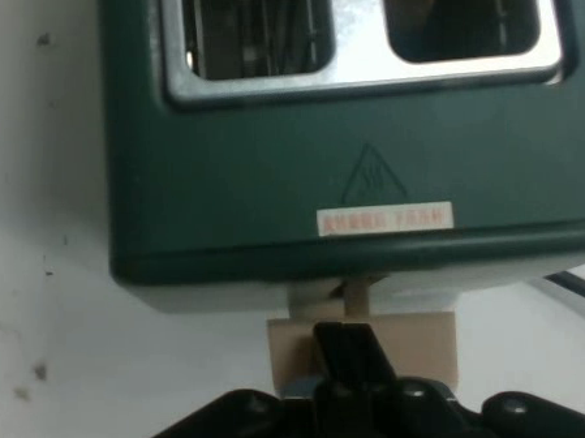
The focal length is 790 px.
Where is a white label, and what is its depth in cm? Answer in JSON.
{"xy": [430, 217], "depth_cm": 18.6}
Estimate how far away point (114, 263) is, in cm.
19.1
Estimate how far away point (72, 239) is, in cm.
35.4
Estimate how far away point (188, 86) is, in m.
0.192
